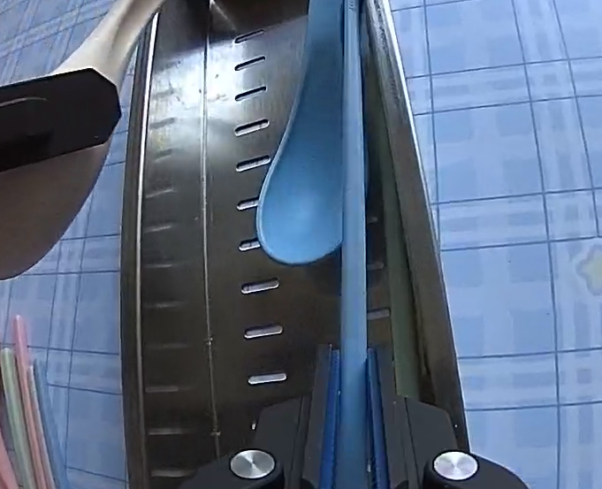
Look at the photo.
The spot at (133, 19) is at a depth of 15.1 cm.
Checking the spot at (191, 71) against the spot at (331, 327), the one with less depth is the spot at (331, 327).
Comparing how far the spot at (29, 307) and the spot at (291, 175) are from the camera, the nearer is the spot at (291, 175).
